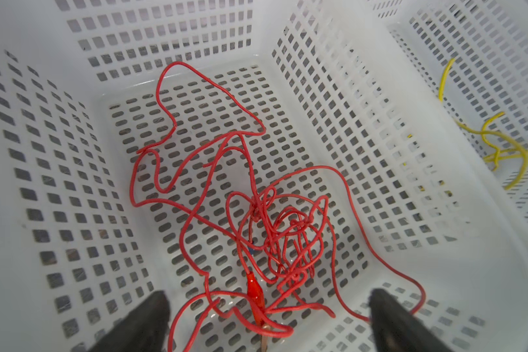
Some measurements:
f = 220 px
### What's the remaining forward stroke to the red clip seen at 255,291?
6.5 cm.

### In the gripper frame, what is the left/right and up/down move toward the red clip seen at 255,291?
Left by 0.7 cm, then down by 7.5 cm.

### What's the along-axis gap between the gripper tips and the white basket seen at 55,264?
1.6 cm.

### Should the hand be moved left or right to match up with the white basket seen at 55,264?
Left.

